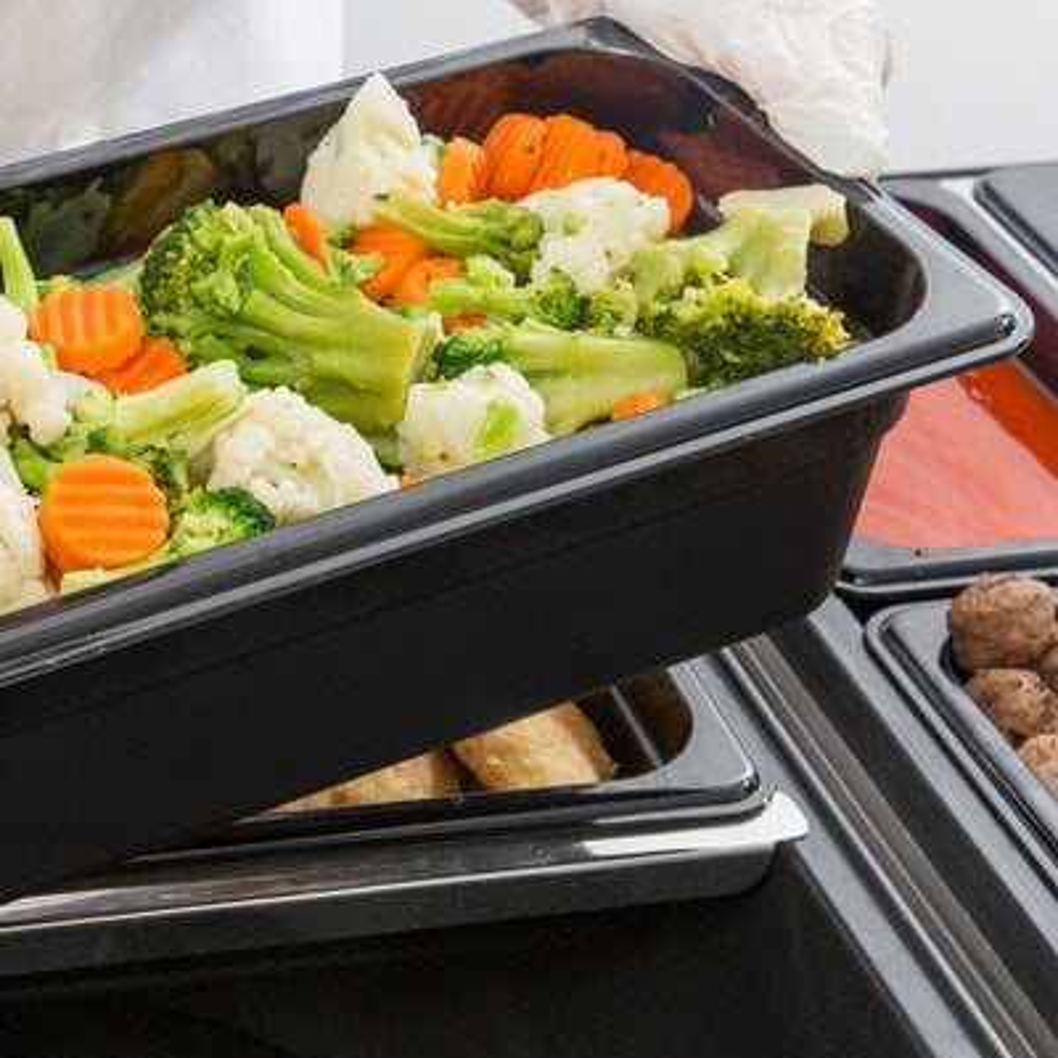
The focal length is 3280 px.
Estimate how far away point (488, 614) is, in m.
0.747
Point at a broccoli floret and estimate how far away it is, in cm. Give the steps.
Position in the image: (279, 313)
Edges: (154, 244), (408, 384)
Size in the image = √((408 − 154)² + (384 − 244)²) = 290 px
Real size ≈ 7.1 cm
Distance from the camera = focal length × real size ÷ size in the image = 3280 × 7.1 ÷ 290 = 80.3 cm
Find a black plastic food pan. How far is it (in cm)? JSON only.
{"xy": [318, 588], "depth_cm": 70.8}
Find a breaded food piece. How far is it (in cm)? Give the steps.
Position in the image: (390, 784)
Edges: (279, 808), (461, 771)
Size in the image = √((461 − 279)² + (808 − 771)²) = 186 px
Real size ≈ 4.9 cm
Distance from the camera = focal length × real size ÷ size in the image = 3280 × 4.9 ÷ 186 = 86.4 cm
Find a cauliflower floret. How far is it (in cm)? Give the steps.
Position in the image: (292, 456)
Edges: (210, 443), (395, 480)
Size in the image = √((395 − 210)² + (480 − 443)²) = 189 px
Real size ≈ 4.3 cm
Distance from the camera = focal length × real size ÷ size in the image = 3280 × 4.3 ÷ 189 = 74.6 cm
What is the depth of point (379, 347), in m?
0.792
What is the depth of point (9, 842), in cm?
71.3
